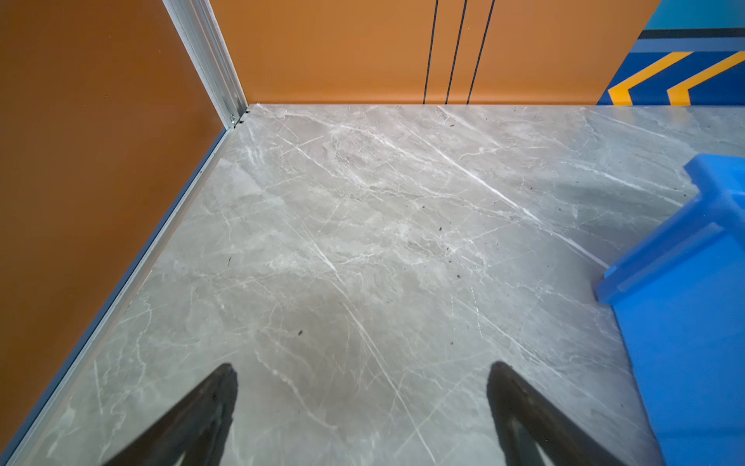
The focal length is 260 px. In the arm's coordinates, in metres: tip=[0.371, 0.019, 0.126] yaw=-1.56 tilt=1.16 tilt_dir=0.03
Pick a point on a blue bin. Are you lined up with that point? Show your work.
Blue bin: pixel (673, 287)
Spot straight below the gripper: (369, 419)
Offset right in the image ~ 0.193 m
Offset up in the image ~ 0.054 m
Image right, in the arm's axes = (cos(yaw), sin(yaw)) = (cos(-1.56), sin(-1.56)) = (0.011, -1.000)
Image up, in the arm's axes = (-sin(yaw), cos(yaw)) = (1.000, 0.011)
Move = offset right * image right + offset up * image up = 0.193 * (0.011, -1.000) + 0.054 * (1.000, 0.011) = (0.056, -0.192) m
Target = tip + move = (0.371, 0.019) + (0.056, -0.192) = (0.427, -0.173) m
Distance to move = sqrt(0.056**2 + (-0.192)**2) = 0.200 m
Lined up (within 0.02 m)? 0.200 >= 0.02, so no
